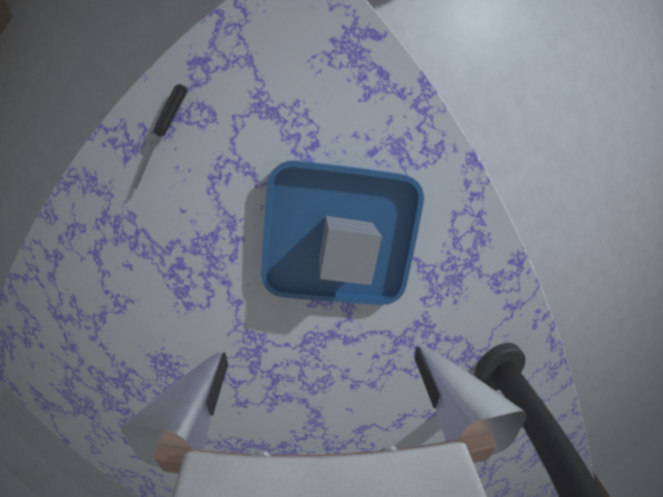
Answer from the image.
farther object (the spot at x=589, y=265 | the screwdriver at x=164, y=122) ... The spot at x=589, y=265.
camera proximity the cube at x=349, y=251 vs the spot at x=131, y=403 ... The cube at x=349, y=251.
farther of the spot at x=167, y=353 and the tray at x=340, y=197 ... The spot at x=167, y=353.
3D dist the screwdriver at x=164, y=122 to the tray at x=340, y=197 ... 218 mm.
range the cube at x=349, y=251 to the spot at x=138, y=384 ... 419 mm.
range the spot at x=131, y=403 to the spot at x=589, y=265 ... 1815 mm.
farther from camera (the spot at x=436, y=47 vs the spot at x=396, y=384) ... The spot at x=436, y=47.
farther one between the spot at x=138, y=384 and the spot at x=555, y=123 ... The spot at x=555, y=123.
